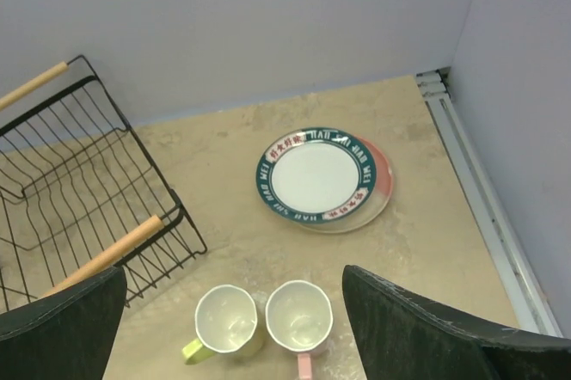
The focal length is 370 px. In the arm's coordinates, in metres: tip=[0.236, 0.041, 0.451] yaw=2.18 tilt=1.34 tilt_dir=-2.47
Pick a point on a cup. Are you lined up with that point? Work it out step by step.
Cup: pixel (229, 332)
Going straight down, the gripper lands: below the image
Offset right in the image ≈ -0.107 m
Offset up in the image ≈ 0.060 m
Image right, in the arm's axes = (cos(yaw), sin(yaw)) = (cos(2.18), sin(2.18)) = (-0.572, 0.820)
Image up, in the arm's axes = (-sin(yaw), cos(yaw)) = (-0.820, -0.572)
Move = offset right × image right + offset up × image up = -0.107 × (-0.572, 0.820) + 0.060 × (-0.820, -0.572) = (0.012, -0.122) m
Goal = tip + move = (0.236, 0.041) + (0.012, -0.122) = (0.248, -0.081) m
Distance to move = √(0.012² + (-0.122)²) = 0.123 m
Lined up (within 0.02 m)? 0.123 ≥ 0.02, so no
